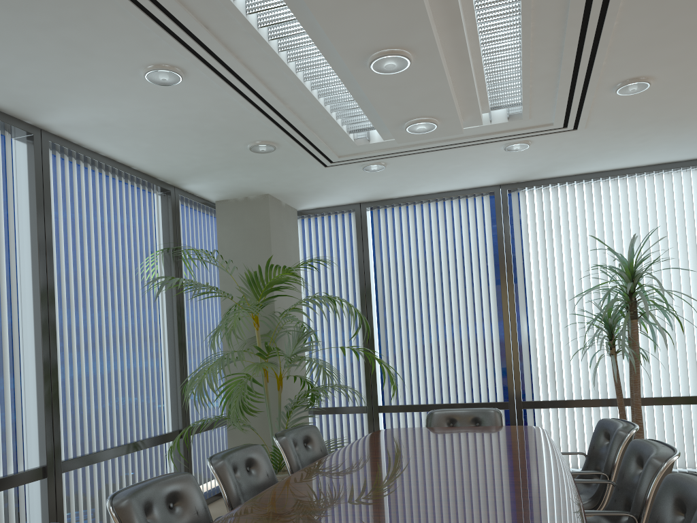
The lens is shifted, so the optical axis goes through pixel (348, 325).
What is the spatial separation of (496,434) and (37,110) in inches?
147

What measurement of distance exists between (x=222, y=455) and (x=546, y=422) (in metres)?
3.90

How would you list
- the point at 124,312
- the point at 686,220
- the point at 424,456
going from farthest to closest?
the point at 686,220
the point at 124,312
the point at 424,456

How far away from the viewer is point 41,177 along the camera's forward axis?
159 inches

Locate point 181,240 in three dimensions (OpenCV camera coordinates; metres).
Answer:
(-1.63, -0.83, 5.85)

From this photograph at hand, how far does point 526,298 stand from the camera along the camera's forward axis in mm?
6312

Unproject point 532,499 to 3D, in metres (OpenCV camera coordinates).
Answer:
(0.78, 0.73, 2.53)

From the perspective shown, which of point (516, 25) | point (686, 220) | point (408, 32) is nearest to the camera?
point (408, 32)

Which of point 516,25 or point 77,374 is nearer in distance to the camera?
point 516,25

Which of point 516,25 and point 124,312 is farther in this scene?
point 124,312

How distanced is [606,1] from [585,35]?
12.9 inches

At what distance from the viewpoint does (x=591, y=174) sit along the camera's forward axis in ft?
19.7

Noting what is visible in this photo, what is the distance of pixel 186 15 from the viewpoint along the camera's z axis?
9.19ft

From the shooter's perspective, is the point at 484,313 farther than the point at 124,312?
Yes

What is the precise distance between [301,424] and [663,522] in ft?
11.3

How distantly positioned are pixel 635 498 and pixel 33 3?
352 cm

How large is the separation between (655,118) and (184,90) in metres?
3.46

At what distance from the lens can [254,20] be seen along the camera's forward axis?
2.95 meters

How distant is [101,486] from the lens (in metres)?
4.61

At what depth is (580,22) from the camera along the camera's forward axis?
3077mm

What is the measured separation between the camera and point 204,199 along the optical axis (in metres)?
6.14

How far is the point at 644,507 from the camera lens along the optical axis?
2.70 metres

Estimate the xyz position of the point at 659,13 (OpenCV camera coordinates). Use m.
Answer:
(1.59, -1.59, 3.06)
